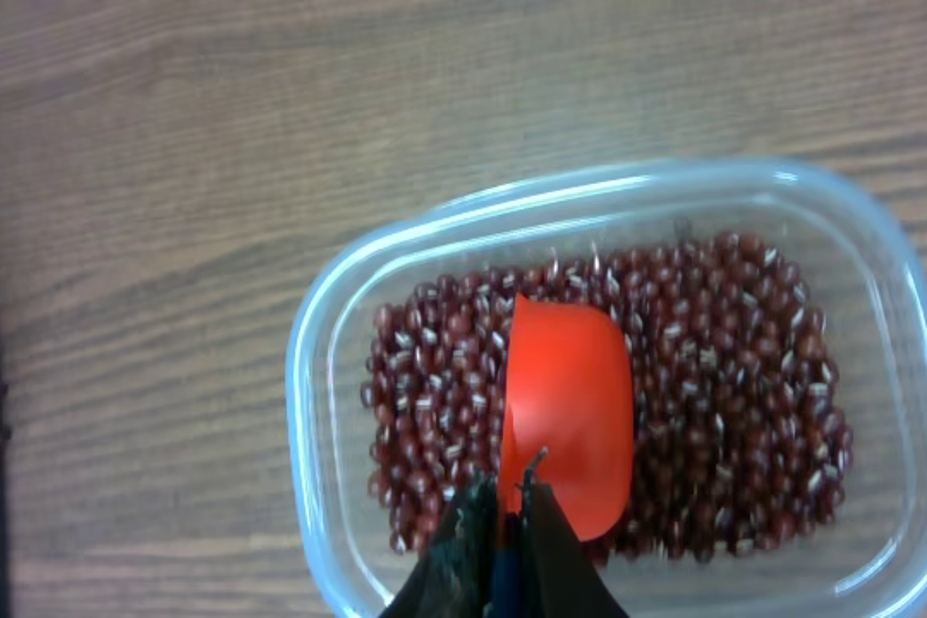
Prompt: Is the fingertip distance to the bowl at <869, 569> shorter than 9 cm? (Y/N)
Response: N

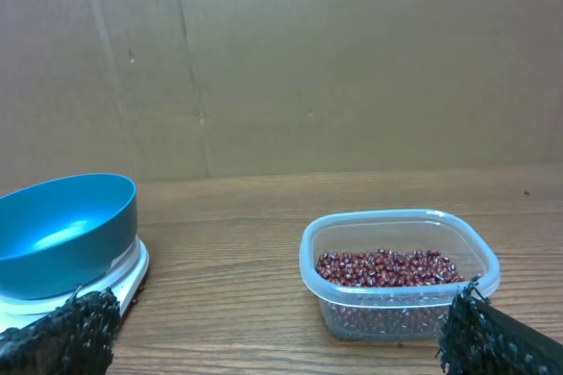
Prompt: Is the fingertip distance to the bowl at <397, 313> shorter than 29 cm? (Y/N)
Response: Y

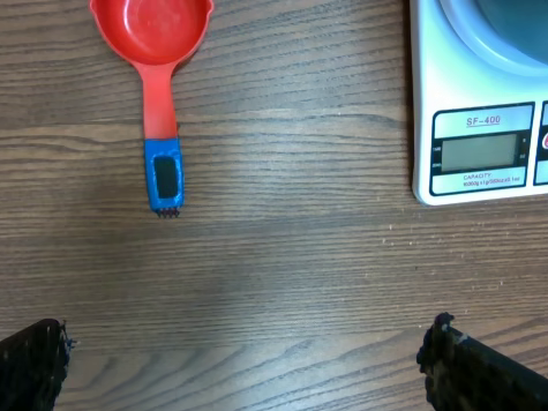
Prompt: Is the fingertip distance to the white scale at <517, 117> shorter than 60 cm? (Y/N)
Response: Y

